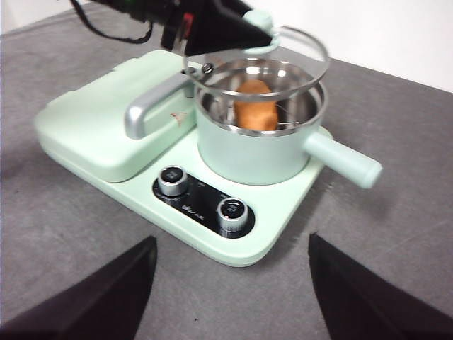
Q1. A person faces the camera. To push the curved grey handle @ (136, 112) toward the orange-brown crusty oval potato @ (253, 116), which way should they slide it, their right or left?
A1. left

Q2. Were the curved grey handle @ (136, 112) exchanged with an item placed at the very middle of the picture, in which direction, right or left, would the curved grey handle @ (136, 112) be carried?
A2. right

